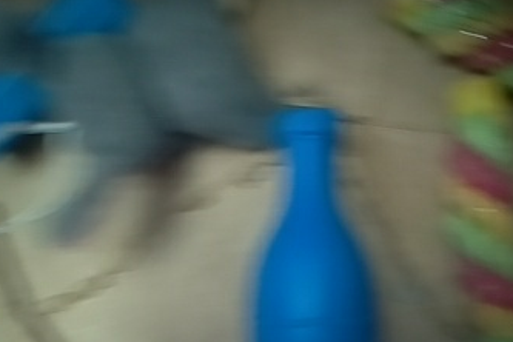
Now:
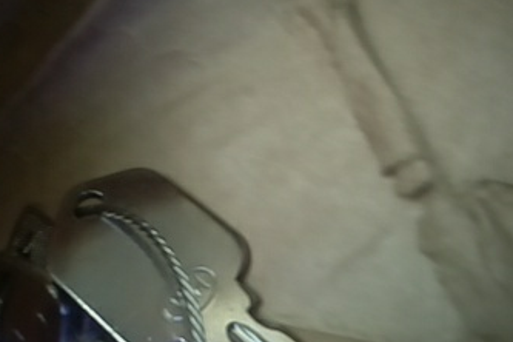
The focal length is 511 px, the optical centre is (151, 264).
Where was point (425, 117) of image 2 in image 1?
[25, 283]
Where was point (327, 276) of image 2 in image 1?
out of view
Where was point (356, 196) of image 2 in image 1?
[2, 315]
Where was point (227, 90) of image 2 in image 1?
out of view
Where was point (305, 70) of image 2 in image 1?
out of view
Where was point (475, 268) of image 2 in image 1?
out of view
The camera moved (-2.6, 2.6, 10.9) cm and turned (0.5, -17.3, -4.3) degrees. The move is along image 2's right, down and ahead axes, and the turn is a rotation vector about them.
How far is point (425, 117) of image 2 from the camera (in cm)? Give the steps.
Same point in image 1: (25, 283)
Lens distortion: too large to triangulate
Depth ≈ 6.5 cm
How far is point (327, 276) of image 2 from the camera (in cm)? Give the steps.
Same point in image 1: out of view, so can't triangulate
Depth ≈ 7.0 cm
